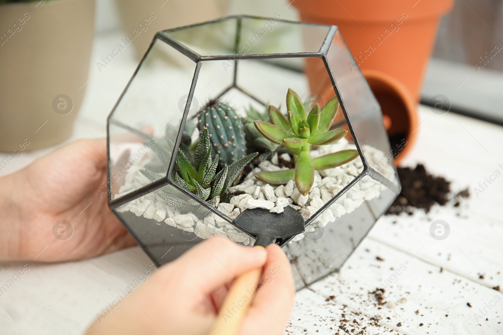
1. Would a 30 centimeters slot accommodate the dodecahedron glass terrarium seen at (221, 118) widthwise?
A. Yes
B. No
A.
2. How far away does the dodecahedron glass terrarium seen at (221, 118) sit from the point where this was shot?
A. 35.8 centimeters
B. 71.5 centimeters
A.
